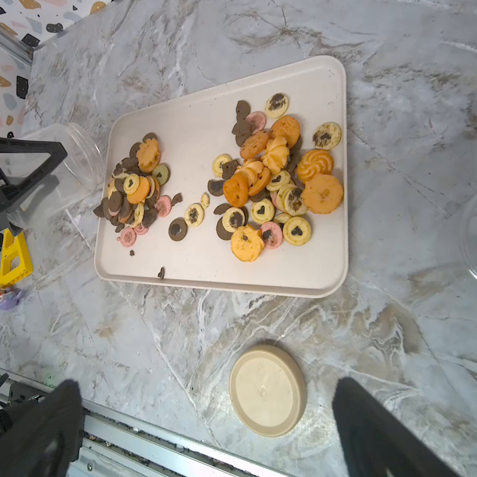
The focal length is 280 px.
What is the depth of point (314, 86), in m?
0.347
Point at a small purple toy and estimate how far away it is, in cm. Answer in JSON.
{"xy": [4, 298], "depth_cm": 56.1}
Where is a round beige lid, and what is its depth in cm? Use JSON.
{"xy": [266, 382], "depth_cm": 30.1}
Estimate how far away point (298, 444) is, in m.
0.295
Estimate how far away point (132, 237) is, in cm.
45.0
